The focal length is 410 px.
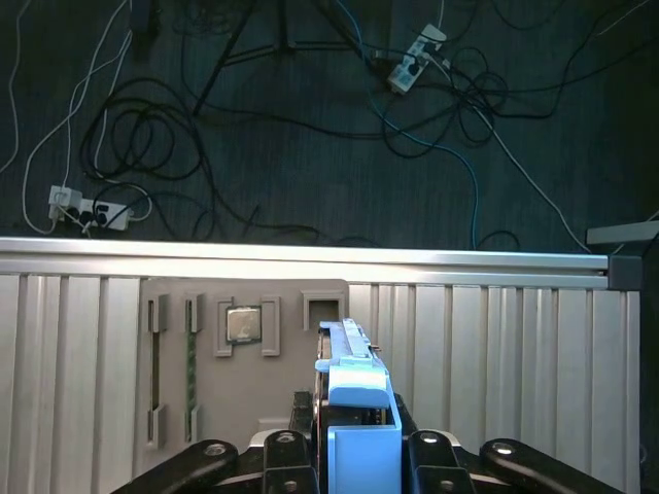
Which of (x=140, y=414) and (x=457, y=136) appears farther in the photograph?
(x=457, y=136)

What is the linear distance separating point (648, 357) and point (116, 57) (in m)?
1.911

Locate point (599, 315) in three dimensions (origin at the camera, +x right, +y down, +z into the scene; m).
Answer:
(0.298, 0.066, 0.442)

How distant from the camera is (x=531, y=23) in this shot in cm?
131.8

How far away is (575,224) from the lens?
1.311 m

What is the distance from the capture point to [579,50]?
4.358 feet

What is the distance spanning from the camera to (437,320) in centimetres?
43.1

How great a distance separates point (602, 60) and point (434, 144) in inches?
25.49

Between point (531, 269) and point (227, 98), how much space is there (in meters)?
1.088

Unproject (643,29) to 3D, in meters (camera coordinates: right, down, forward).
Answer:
(1.052, -0.752, 1.350)

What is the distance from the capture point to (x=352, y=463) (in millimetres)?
113

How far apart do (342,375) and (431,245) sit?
1.192 meters

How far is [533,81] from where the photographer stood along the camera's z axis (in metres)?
1.314

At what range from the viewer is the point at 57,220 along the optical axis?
3.882 ft

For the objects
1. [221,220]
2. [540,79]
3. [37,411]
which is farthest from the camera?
[540,79]

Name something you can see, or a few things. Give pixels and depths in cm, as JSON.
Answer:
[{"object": "rail", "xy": [310, 258], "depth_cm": 42.3}, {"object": "disk", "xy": [352, 374], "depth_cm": 13.0}, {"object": "grey holder tray", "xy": [242, 355], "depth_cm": 40.6}, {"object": "square chip", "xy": [244, 324], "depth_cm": 40.0}, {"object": "ribbed metal table", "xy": [494, 360], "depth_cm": 43.3}]

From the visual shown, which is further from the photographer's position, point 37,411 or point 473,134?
point 473,134

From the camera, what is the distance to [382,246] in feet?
4.146
